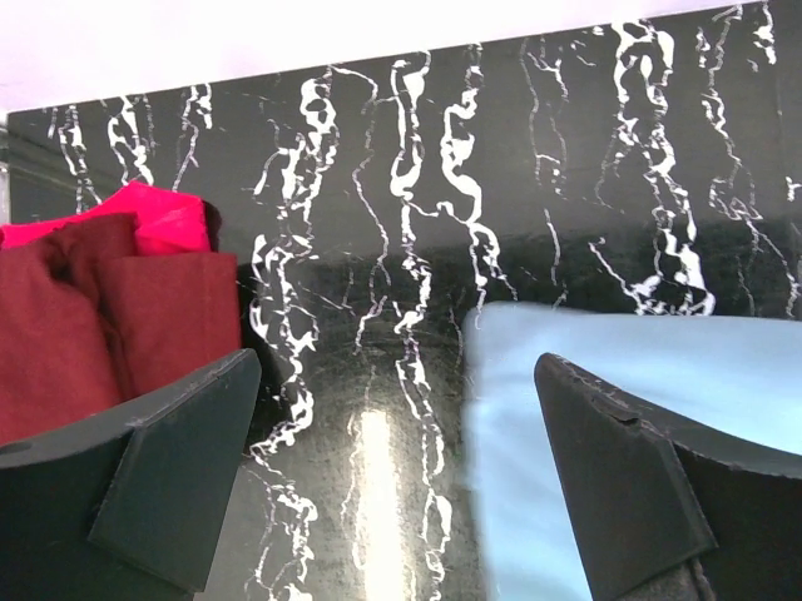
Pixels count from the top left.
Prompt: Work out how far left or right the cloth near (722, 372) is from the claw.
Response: It's 20.9 centimeters right.

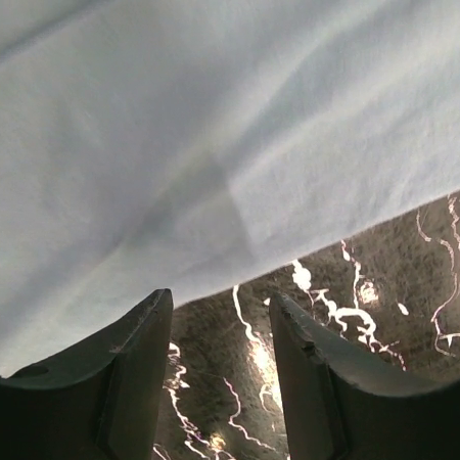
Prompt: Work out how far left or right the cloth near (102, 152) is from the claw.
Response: It's 4.5 centimeters left.

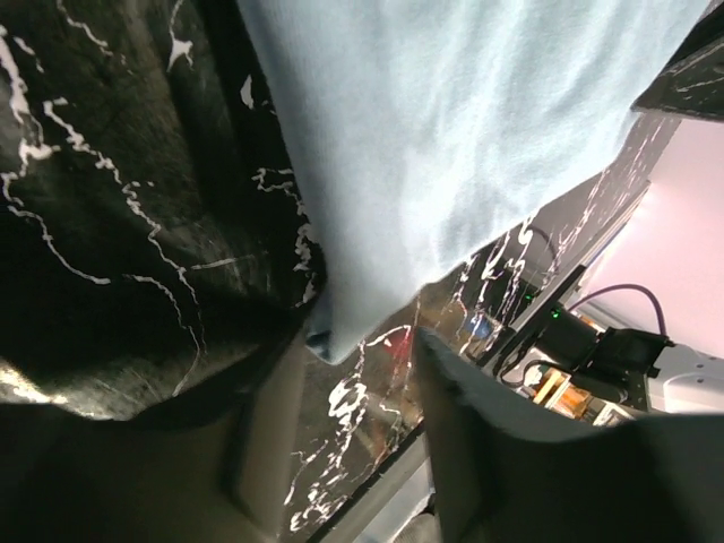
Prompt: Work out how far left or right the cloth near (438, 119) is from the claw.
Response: It's 2.3 centimeters right.

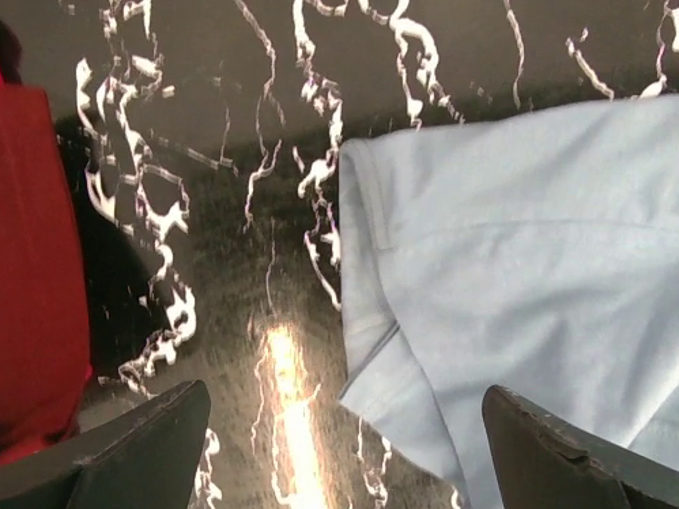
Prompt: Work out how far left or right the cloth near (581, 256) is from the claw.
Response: It's 11.6 centimeters right.

